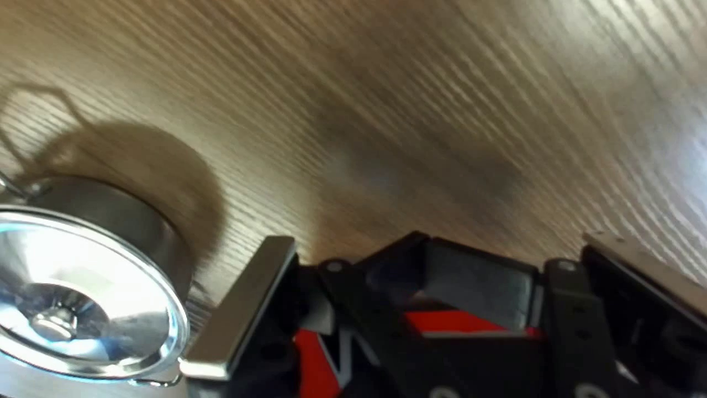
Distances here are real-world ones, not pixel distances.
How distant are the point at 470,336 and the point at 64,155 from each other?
0.539 feet

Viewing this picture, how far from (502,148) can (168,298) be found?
144 millimetres

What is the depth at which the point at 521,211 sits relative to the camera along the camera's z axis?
6.77 inches

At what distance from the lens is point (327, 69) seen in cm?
13.9

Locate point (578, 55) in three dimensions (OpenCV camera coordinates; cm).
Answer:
(7.4, -4.8, 13.4)

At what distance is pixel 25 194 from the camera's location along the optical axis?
15.1cm

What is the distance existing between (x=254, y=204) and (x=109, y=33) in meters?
0.079

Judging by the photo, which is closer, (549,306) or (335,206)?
(549,306)

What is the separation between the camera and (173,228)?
18.2 cm

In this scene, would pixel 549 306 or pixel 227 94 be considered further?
pixel 227 94

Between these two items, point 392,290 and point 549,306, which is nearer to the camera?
point 549,306

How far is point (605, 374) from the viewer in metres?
0.073

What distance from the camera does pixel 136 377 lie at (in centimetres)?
19.0

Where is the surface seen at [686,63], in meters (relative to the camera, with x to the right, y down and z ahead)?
(0.111, -0.045, 0.135)

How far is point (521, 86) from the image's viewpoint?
14.1 centimetres

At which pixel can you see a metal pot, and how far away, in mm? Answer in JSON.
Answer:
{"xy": [82, 309], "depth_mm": 164}

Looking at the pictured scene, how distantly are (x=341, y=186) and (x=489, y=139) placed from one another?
0.060 metres

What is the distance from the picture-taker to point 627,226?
0.175 meters
